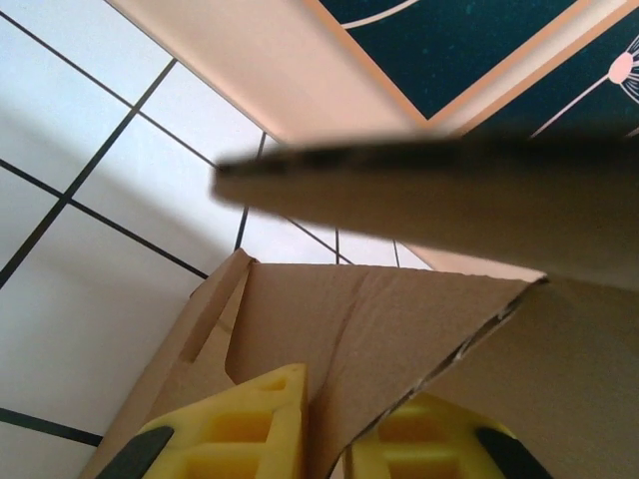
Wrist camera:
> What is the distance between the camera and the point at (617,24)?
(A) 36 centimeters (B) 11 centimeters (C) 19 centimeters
A
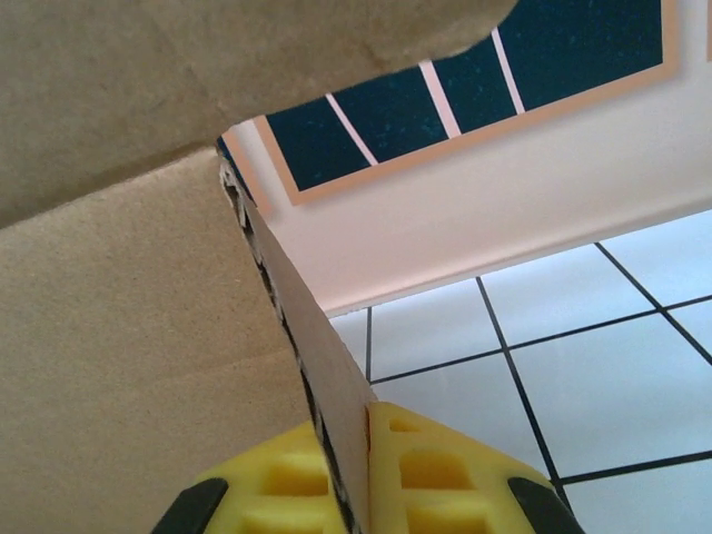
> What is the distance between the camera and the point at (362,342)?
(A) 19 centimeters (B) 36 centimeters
B
